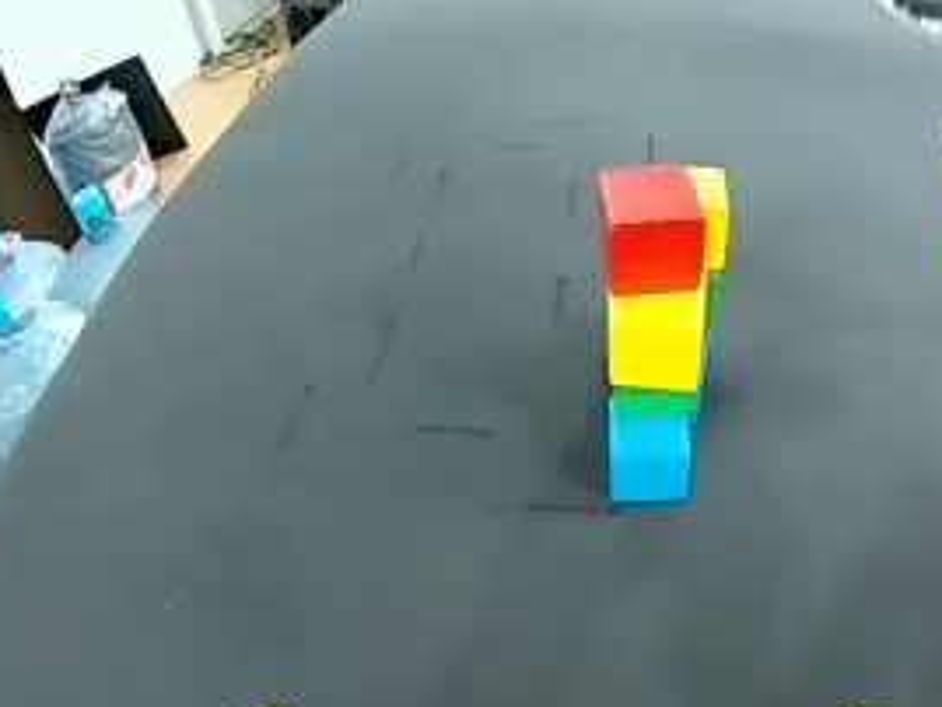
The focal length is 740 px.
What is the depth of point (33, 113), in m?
1.55
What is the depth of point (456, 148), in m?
0.46
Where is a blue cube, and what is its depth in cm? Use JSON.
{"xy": [649, 442], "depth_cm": 27.2}
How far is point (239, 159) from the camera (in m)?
0.49
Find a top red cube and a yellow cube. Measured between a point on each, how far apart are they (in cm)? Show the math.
Top red cube: pixel (649, 204), depth ≈ 21.5 cm
Yellow cube: pixel (656, 334), depth ≈ 23.0 cm
Offset across the image ≈ 3.8 cm
Depth offset = 23.0 - 21.5 = 1.5 cm
Distance = √(offset across the image² + depth offset²) = √(3.8² + 1.5²) = 4.1 cm
